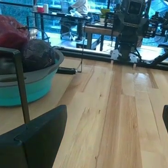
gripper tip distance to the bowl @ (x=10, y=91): 0.222 metres
